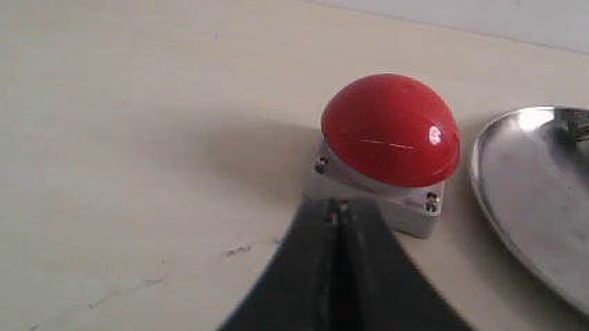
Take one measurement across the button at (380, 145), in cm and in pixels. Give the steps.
True size ≈ 7.8 cm
Edge pixels: (320, 125), (454, 171)
Apparent size = √((454 - 320)² + (171 - 125)²) = 142 px
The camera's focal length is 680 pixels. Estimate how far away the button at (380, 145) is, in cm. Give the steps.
Depth = focal length · true size / apparent size = 680 · 7.8 / 142 = 37.4 cm
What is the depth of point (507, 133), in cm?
51.5
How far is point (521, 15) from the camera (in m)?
0.690
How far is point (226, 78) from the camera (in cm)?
52.8
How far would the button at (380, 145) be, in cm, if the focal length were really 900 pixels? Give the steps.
Depth = focal length · true size / apparent size = 900 · 7.8 / 142 = 49.4 cm
